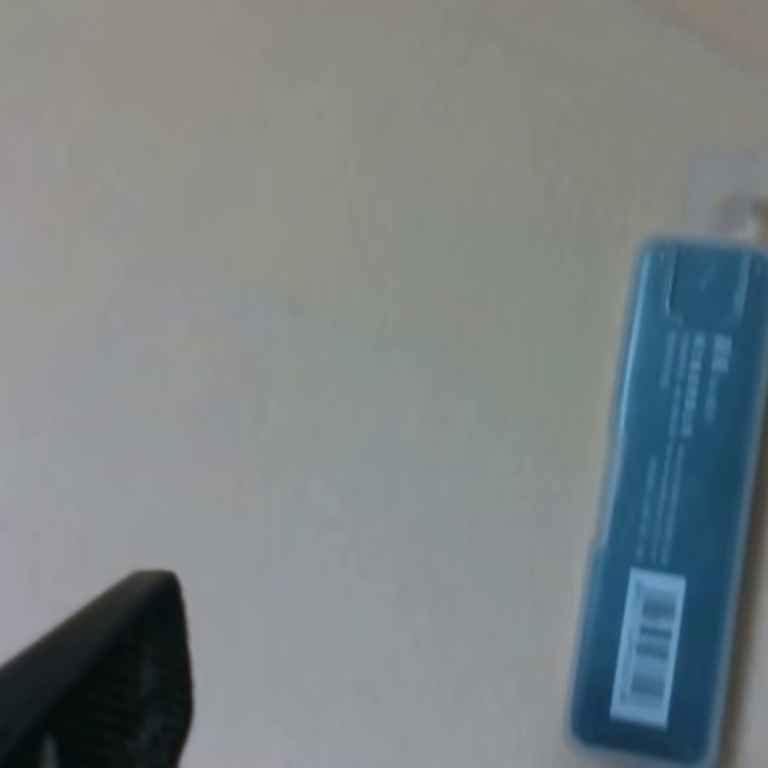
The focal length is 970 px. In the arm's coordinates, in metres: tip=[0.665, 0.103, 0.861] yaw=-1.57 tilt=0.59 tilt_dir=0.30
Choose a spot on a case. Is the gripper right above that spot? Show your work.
Case: at (677, 583)
Where the gripper would land: (592, 593)
Gap right in the image ≈ 0.018 m
Gap up in the image ≈ 0.003 m
Image right, in the arm's axes = (cos(yaw), sin(yaw)) = (cos(-1.57), sin(-1.57)) = (0.001, -1.000)
Image up, in the arm's axes = (-sin(yaw), cos(yaw)) = (1.000, 0.001)
Move = gap right * image right + gap up * image up = 0.018 * (0.001, -1.000) + 0.003 * (1.000, 0.001) = (0.003, -0.018) m
Goal = tip + move = (0.665, 0.103) + (0.003, -0.018) = (0.668, 0.085) m
Length of the move = sqrt(0.003^2 + (-0.018)^2) = 0.018 m
Lined up (within 0.02 m)? 0.018 < 0.02, so yes
